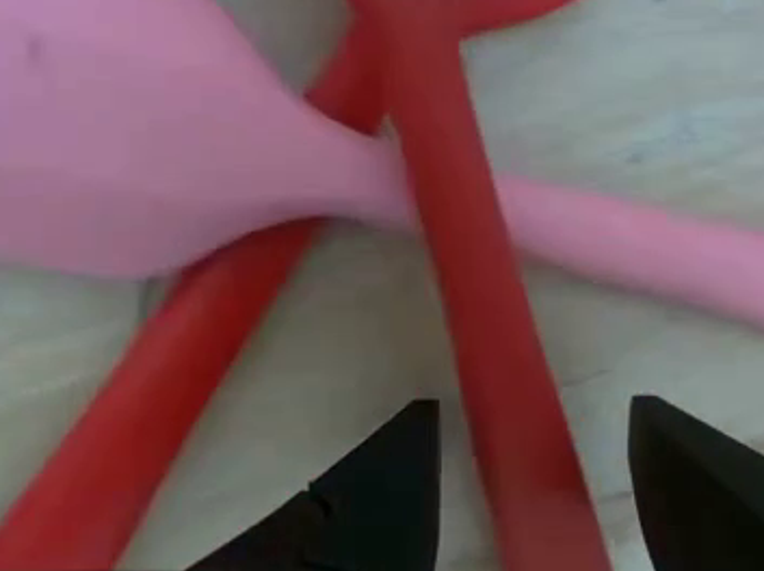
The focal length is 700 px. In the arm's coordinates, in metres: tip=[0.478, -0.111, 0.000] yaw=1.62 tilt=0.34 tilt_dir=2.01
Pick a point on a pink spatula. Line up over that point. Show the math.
Pink spatula: pixel (48, 120)
Where the gripper would land: (529, 421)
Error right in the picture ≈ -0.060 m
Error up in the picture ≈ 0.045 m
Picture right, in the arm's axes = (cos(yaw), sin(yaw)) = (cos(1.62), sin(1.62)) = (-0.049, 0.999)
Picture up, in the arm's axes = (-sin(yaw), cos(yaw)) = (-0.999, -0.049)
Move = error right * picture right + error up * picture up = -0.060 * (-0.049, 0.999) + 0.045 * (-0.999, -0.049) = (-0.042, -0.062) m
Goal = tip + move = (0.478, -0.111) + (-0.042, -0.062) = (0.436, -0.173) m
Length of the move = sqrt((-0.042)^2 + (-0.062)^2) = 0.075 m
Lined up already (within 0.02 m)? 0.075 >= 0.02, so no
